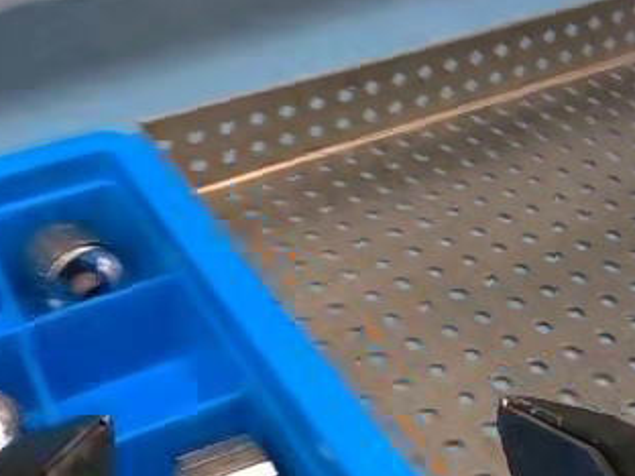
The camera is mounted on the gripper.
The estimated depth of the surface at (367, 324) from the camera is 31.7 cm.
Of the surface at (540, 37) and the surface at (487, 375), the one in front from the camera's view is the surface at (487, 375).
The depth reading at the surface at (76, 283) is 27.2 cm.
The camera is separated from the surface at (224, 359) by 24.3 cm.
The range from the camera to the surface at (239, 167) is 39.7 cm.
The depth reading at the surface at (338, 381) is 20.9 cm.
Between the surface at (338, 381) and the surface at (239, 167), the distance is 20.5 cm.
